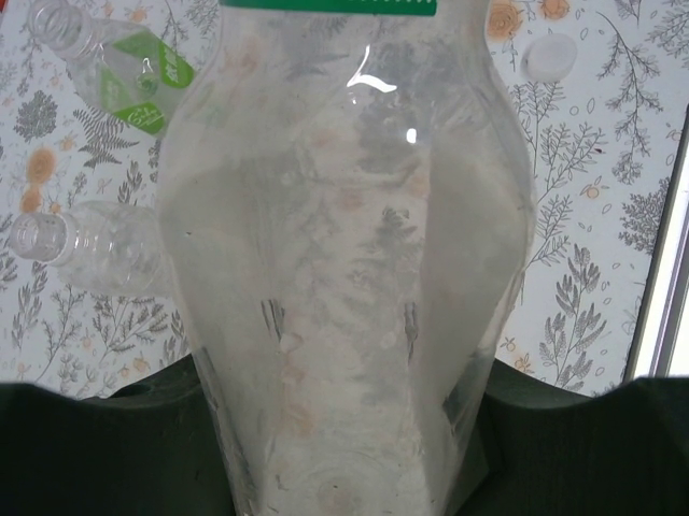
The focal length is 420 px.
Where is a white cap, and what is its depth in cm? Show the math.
Position in the image: (551, 56)
Endpoints: (550, 34), (550, 82)
Size in the image = 82 - 34 = 48 px
Real size: about 3.7 cm
Depth = focal length * real size / size in the image = 420 * 3.7 / 48 = 32.4 cm
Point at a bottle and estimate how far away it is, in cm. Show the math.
Position in the image: (127, 74)
Endpoints: (84, 100), (121, 22)
Size in the image = sqrt((121 - 84)^2 + (100 - 22)^2) = 86 px
Real size: about 6.1 cm
Depth = focal length * real size / size in the image = 420 * 6.1 / 86 = 29.8 cm
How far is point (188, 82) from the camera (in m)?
0.327
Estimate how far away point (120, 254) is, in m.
0.265
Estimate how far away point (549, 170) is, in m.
0.306
